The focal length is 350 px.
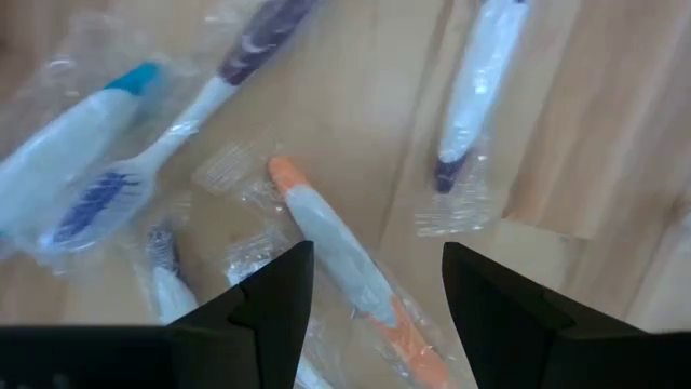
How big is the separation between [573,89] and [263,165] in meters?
0.113

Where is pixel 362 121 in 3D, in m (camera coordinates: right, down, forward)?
(0.006, -0.024, 0.115)

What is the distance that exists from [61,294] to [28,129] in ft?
0.171

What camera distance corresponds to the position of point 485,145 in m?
0.125

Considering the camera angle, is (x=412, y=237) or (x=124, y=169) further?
(x=412, y=237)

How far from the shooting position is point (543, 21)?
118 millimetres

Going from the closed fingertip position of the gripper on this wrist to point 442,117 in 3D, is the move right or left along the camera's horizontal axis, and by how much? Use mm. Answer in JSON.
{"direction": "right", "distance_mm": 23}

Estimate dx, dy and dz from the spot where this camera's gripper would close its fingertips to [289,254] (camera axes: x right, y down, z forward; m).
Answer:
(-0.025, -0.003, -0.015)

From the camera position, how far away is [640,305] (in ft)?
0.509

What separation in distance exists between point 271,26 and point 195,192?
0.056m

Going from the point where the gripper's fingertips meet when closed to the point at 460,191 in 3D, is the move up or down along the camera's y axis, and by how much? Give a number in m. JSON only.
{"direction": "up", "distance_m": 0.020}

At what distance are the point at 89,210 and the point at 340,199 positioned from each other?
0.246 ft

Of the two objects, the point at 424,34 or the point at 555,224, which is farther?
the point at 555,224

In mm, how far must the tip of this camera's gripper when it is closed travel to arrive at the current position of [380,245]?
18

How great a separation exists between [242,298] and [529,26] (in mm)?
124

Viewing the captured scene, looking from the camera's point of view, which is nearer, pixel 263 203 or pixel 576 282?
pixel 263 203

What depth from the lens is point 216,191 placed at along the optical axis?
11.2 cm

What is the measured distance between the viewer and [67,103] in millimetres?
99

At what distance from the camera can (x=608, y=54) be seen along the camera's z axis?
0.409 feet

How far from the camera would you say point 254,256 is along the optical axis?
119mm

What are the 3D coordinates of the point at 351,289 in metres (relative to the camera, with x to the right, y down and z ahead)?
(0.002, 0.033, 0.125)

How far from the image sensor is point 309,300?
9.7 cm

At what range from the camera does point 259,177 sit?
11.4 centimetres

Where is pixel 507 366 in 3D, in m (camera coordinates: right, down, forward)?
(0.033, 0.035, 0.071)

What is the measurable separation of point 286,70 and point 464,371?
0.450 feet
